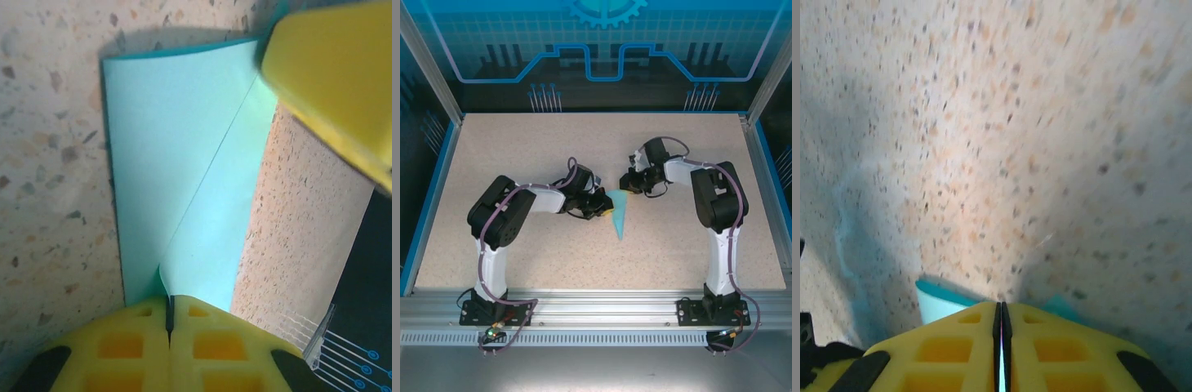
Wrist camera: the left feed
Prompt: To line the hand up with the paper at (181, 139), how far left or right, and how far up or down?
Response: Right 0.002 m, then up 0.051 m.

Prompt: How far away does the paper at (181, 139) sit from the point where this was shot?
Response: Approx. 0.075 m.

